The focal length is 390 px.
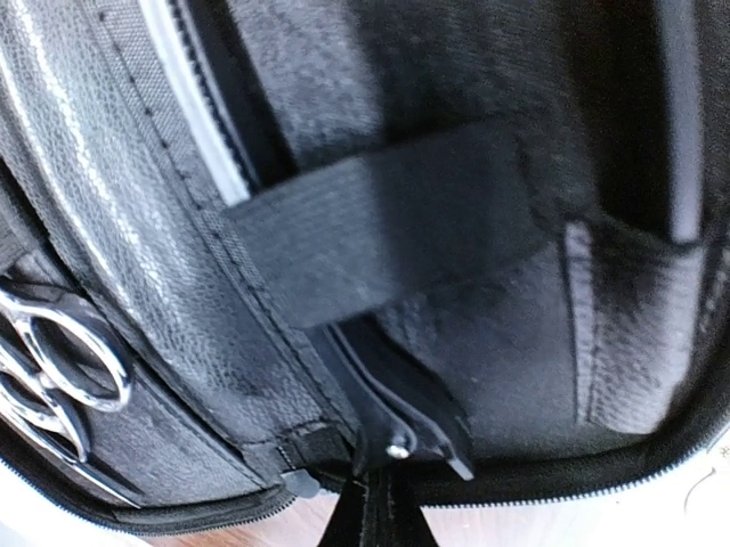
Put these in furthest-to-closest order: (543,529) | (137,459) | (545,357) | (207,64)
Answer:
(543,529)
(137,459)
(545,357)
(207,64)

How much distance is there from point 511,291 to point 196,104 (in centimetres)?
4.9

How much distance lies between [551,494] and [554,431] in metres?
0.02

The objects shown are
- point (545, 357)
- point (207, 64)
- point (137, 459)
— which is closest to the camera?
point (207, 64)

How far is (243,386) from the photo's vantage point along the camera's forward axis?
7.2 centimetres

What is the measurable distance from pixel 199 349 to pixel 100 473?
79mm

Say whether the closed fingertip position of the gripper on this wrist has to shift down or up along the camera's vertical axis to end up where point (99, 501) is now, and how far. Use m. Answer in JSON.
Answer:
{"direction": "down", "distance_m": 0.034}

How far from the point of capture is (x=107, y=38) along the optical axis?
3.6cm

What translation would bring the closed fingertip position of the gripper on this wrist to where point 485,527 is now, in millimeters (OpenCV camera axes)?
(59, 81, 76)

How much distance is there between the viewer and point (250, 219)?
44mm

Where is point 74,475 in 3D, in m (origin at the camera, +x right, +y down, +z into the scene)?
(-0.102, 0.070, 0.093)

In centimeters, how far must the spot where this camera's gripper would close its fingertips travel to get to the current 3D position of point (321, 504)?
4.8

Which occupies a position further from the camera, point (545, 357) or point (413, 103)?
point (545, 357)

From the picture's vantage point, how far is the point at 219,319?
63mm

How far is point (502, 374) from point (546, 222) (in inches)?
1.24

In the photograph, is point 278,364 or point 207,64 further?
point 278,364

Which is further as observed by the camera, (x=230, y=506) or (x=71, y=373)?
(x=230, y=506)

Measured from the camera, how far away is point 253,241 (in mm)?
45

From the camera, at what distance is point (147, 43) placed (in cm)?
3.6

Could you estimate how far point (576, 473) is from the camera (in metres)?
0.07

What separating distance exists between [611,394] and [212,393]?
0.260ft

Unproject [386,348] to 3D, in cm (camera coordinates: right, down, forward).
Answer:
(0.3, 1.3, 6.6)

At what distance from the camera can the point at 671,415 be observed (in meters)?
0.06

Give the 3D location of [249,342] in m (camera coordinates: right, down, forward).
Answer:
(-0.022, 0.013, 0.066)

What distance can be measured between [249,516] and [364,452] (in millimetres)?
50

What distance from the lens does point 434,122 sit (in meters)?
0.04

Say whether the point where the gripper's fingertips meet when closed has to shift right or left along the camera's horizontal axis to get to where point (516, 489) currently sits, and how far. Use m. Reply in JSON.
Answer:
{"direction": "right", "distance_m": 0.033}
